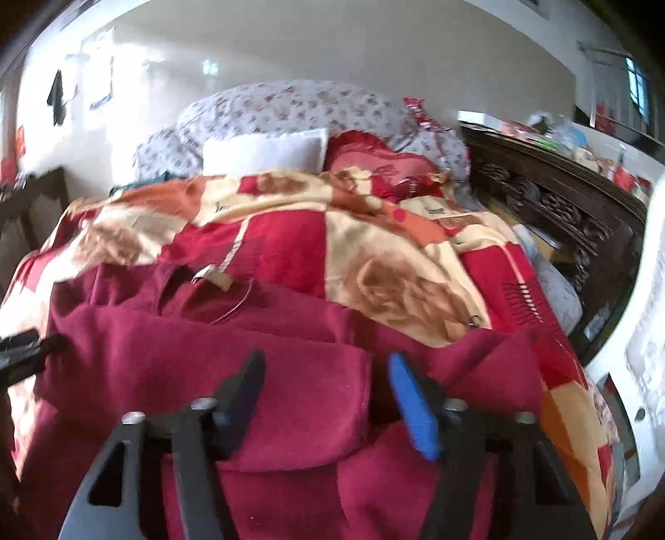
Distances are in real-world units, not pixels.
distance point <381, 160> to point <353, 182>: 14.1 cm.
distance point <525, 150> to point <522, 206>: 21.6 cm.
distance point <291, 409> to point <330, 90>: 93.1 cm.
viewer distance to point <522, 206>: 71.8 cm.
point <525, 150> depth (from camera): 62.1 cm.
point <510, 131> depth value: 75.2 cm.
